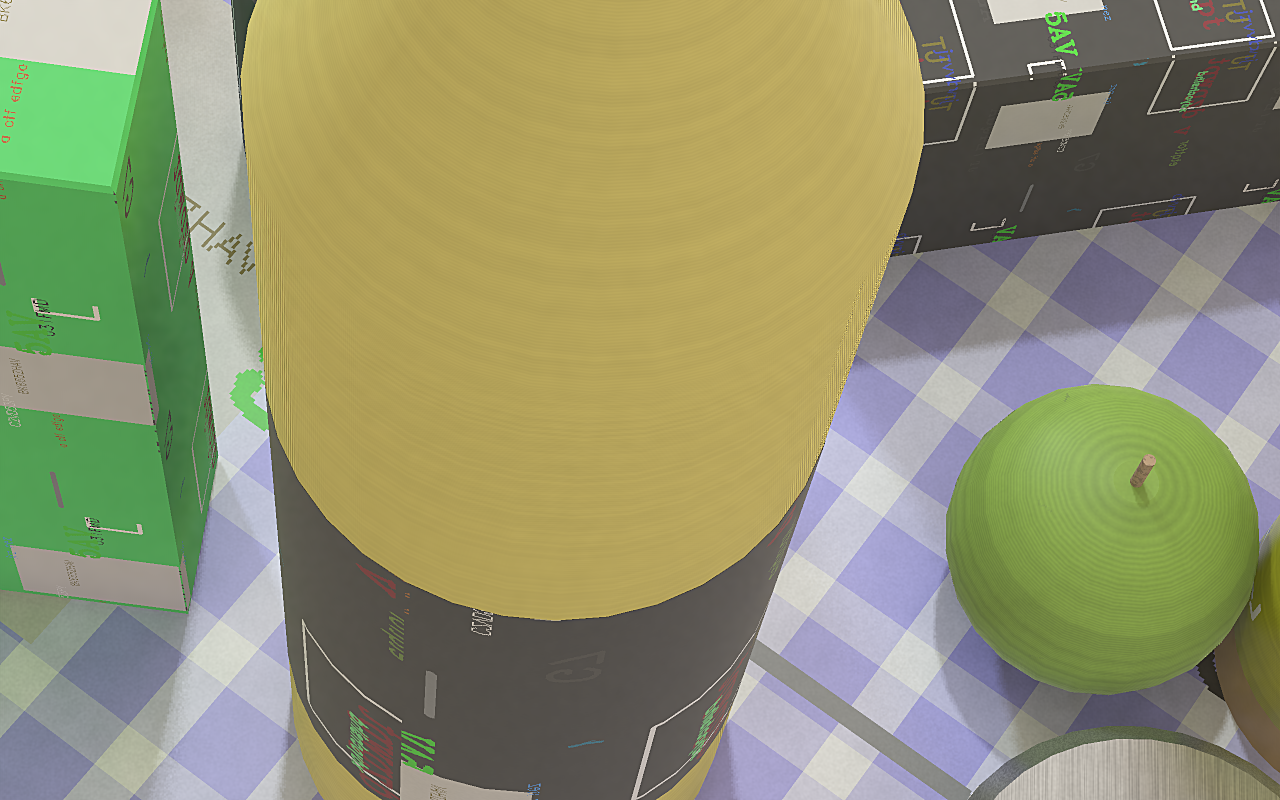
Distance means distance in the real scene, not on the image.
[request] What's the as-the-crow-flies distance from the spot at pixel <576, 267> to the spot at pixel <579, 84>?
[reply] Approximately 25 mm.
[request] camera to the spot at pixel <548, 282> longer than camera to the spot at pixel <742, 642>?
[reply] no
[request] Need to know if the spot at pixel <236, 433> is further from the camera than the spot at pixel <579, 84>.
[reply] yes
